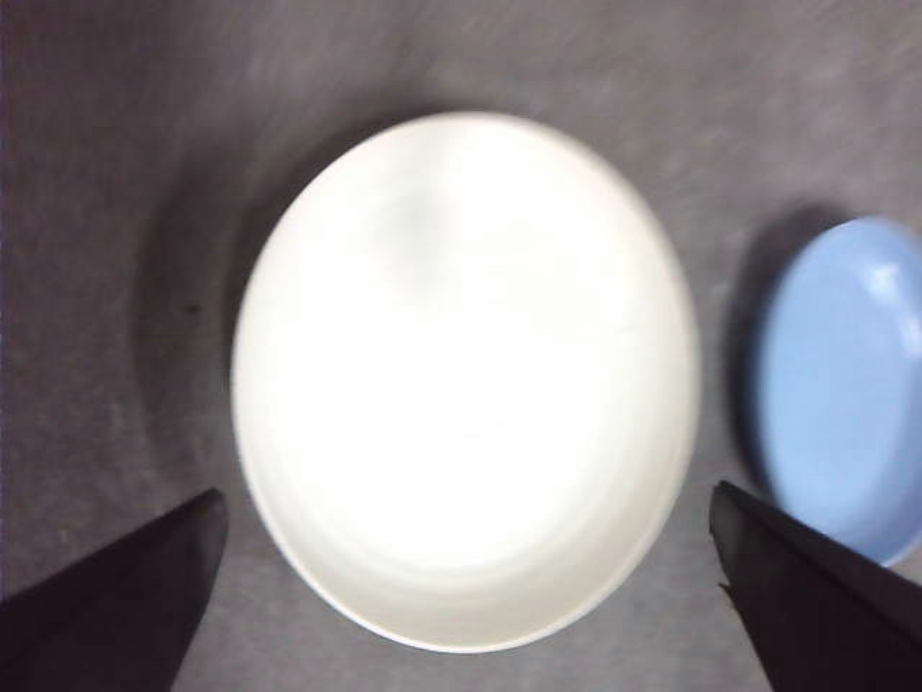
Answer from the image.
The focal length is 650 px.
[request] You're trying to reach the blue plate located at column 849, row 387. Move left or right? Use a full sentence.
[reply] Relative to the end effector, the blue plate located at column 849, row 387 falls on the right.
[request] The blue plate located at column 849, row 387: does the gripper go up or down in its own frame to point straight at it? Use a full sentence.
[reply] For pointing at the blue plate located at column 849, row 387, the required vertical shift in the gripper frame is down.
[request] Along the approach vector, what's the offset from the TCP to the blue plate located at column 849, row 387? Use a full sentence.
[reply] In the gripper's forward direction, the gap from the tips to the blue plate located at column 849, row 387 measures 10.0 in.
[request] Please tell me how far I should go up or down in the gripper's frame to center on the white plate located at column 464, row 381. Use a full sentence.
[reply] For the arm to point straight at the white plate located at column 464, row 381, its up/down shift in gripper coordinates is 1.5 in down.
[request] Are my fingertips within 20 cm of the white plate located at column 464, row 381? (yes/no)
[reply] Yes.
